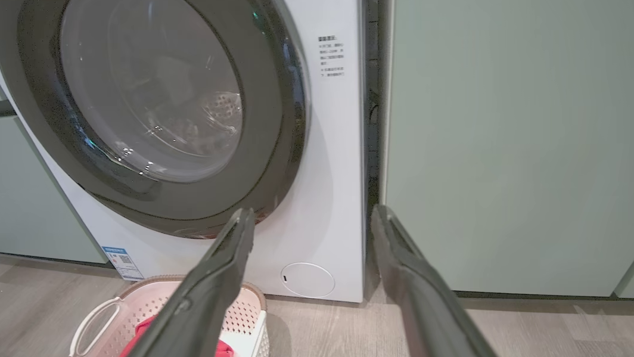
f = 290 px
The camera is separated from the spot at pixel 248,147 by 415 millimeters.
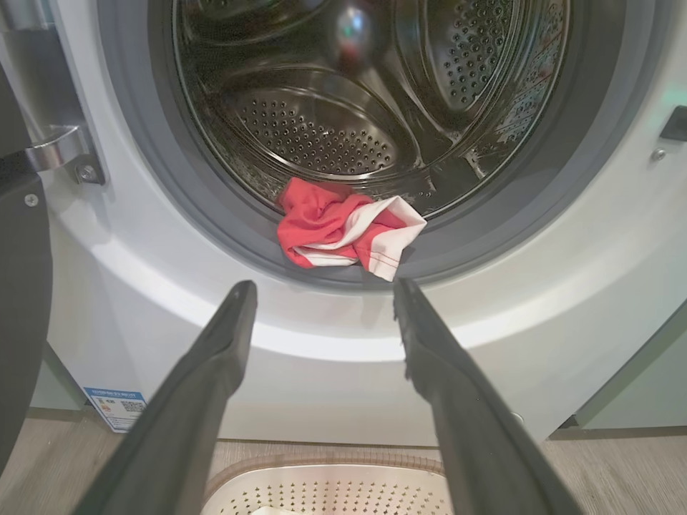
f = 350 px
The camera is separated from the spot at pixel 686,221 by 257 millimeters.
